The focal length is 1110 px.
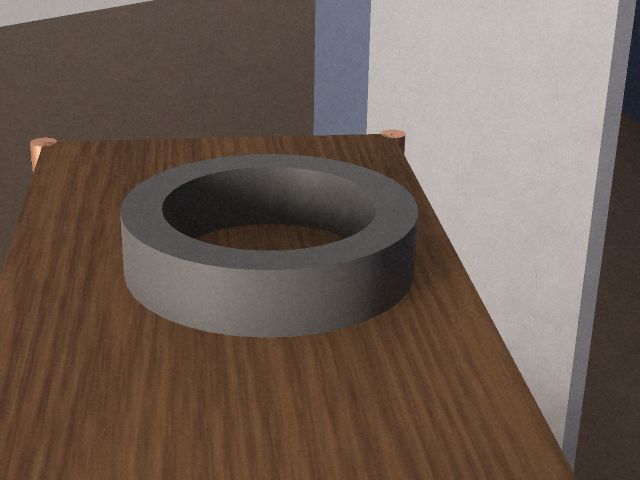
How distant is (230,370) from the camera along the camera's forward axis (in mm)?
338

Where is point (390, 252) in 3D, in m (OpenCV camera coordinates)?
(0.023, 0.004, 0.366)

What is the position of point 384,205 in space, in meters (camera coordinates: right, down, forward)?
(0.023, -0.012, 0.395)

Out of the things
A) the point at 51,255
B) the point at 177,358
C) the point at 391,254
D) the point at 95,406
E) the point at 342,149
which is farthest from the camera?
the point at 342,149

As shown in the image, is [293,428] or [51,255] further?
[51,255]

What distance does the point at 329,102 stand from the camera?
3.38 metres

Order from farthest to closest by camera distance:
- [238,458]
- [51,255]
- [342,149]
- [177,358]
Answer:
1. [342,149]
2. [51,255]
3. [177,358]
4. [238,458]

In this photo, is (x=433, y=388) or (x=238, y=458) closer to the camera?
(x=238, y=458)

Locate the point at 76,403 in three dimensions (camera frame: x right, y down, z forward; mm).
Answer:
(-70, 47, 320)

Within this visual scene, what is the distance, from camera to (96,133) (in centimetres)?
395.4

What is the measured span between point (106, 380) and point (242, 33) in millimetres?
5071

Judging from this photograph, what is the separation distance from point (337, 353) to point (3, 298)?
0.387 feet

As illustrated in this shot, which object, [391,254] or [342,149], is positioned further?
[342,149]

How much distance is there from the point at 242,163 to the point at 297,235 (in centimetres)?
3.5

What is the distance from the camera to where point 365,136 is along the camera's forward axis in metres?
0.54

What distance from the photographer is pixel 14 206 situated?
131.57 inches

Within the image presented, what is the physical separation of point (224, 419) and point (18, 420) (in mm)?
58

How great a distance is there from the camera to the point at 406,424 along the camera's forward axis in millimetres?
313

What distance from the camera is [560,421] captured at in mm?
1498

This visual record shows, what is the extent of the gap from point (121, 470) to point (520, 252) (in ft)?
3.99

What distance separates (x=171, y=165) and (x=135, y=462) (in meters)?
0.22

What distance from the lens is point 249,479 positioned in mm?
289

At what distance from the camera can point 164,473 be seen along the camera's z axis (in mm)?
291
